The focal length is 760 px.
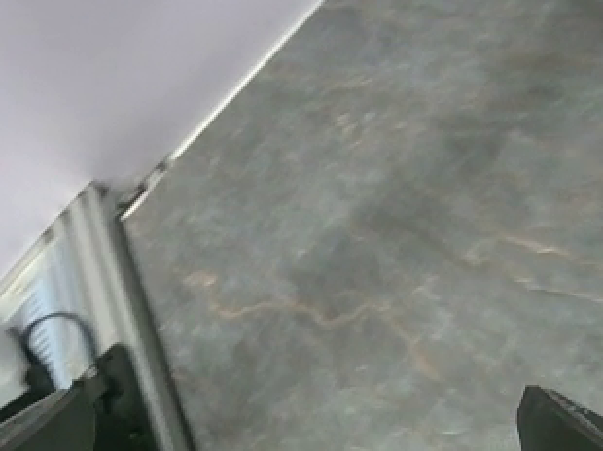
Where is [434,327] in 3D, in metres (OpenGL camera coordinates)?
(0.081, -0.063, -0.459)

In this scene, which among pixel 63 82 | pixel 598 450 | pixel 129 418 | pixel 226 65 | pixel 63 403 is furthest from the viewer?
pixel 226 65

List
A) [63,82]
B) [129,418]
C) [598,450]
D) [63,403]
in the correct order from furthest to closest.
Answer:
[63,82], [129,418], [63,403], [598,450]

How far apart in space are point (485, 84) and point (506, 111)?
30mm

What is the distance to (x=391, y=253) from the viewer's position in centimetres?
50.4

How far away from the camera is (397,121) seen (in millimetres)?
551

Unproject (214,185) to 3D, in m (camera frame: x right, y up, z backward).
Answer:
(-0.074, 0.033, -0.659)

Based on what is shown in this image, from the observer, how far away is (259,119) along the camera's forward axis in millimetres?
656

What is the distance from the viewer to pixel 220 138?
68.0cm

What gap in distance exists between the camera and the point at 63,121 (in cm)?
74.1

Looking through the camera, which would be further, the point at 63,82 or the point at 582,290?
the point at 63,82

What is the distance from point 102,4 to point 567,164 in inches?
17.02

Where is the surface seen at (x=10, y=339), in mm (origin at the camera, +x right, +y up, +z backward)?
(-183, -72, -477)

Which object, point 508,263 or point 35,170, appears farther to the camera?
point 35,170

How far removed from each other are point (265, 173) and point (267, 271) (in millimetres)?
90

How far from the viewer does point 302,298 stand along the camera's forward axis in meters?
0.539

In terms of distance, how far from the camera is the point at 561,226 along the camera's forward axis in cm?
43.4

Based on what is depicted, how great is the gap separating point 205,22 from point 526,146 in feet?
1.215

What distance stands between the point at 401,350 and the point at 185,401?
7.56 inches

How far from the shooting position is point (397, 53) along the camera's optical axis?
58.0 centimetres

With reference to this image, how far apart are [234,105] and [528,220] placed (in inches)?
12.72

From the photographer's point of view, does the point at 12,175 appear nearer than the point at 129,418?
No

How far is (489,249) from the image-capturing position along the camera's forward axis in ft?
1.501
